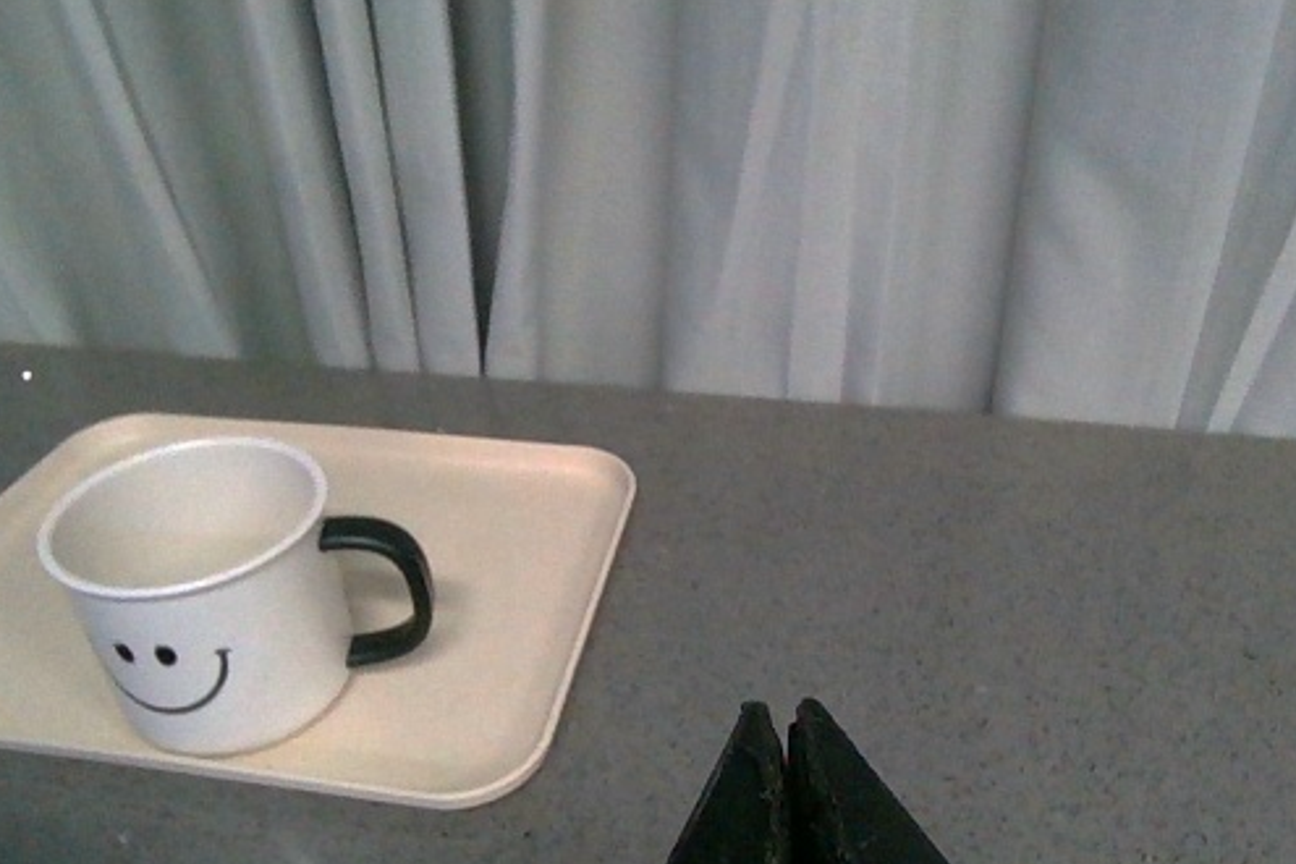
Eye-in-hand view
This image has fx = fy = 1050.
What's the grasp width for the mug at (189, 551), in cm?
9.5 centimeters.

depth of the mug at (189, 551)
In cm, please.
41.5 centimeters.

